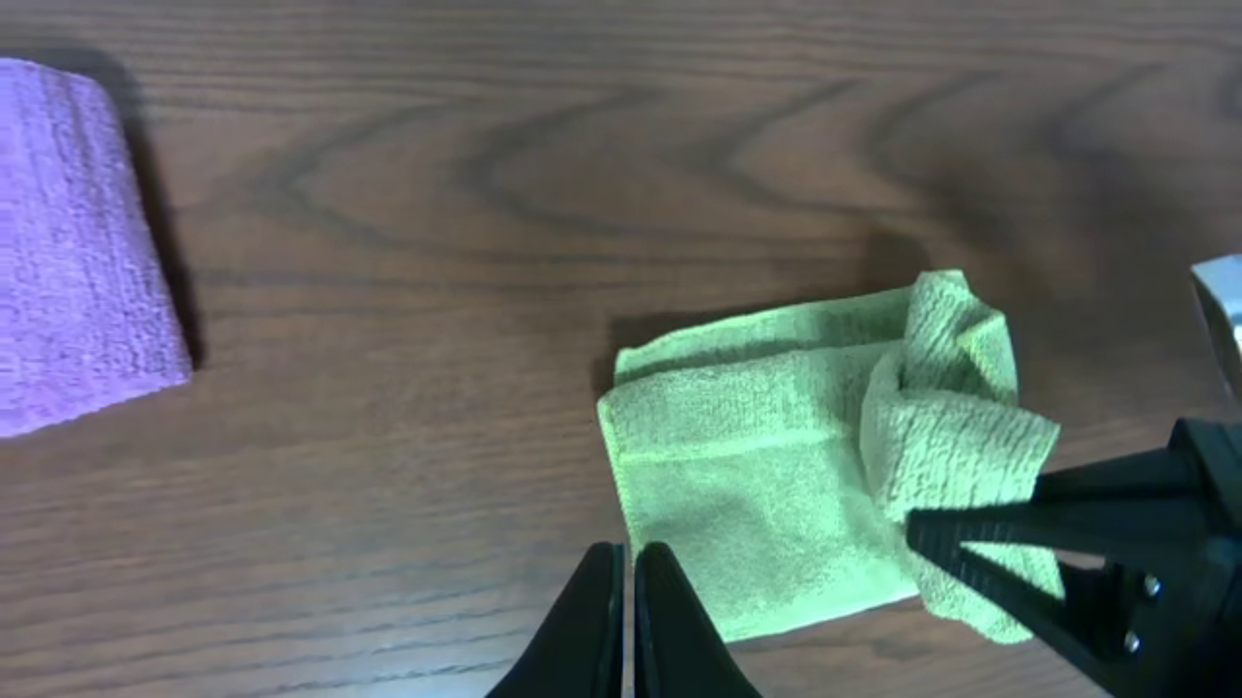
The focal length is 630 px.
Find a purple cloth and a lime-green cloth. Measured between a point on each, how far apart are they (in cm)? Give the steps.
Purple cloth: at (92, 346), depth ≈ 23.0 cm
Lime-green cloth: at (812, 417), depth ≈ 28.3 cm
Gap in the image plane ≈ 28.2 cm
Depth gap = 28.3 - 23.0 = 5.3 cm
Distance = √(gap in the image plane² + depth gap²) = √(28.2² + 5.3²) = 28.7 cm
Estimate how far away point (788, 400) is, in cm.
28.1
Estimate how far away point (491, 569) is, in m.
0.265
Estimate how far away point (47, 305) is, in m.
0.226
